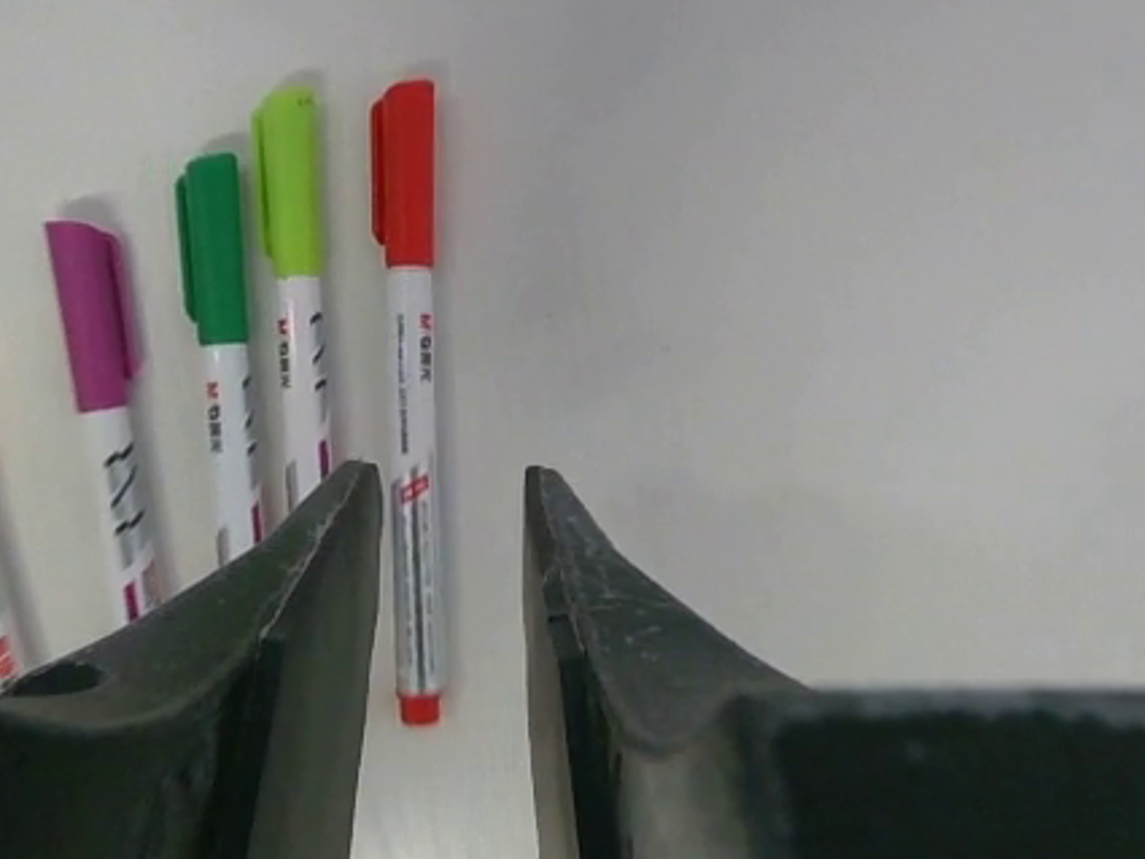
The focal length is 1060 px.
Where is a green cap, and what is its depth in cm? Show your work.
Pixel: (208, 192)
Edge pixels: (206, 157), (216, 343)
Span in pixels = √((216 - 206)² + (343 - 157)²) = 186 px
Real span ≈ 4.0 cm
Depth = focal length × real span / span in pixels = 1060 × 4.0 / 186 = 22.8 cm
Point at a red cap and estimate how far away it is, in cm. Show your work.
Pixel: (405, 106)
Edge pixels: (401, 82), (406, 265)
Span in pixels = √((406 - 401)² + (265 - 82)²) = 183 px
Real span ≈ 4.0 cm
Depth = focal length × real span / span in pixels = 1060 × 4.0 / 183 = 23.2 cm
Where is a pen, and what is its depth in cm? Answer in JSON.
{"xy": [87, 262], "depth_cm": 22.6}
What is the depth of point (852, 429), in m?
0.245
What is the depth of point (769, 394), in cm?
24.4
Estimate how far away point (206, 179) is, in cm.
22.7
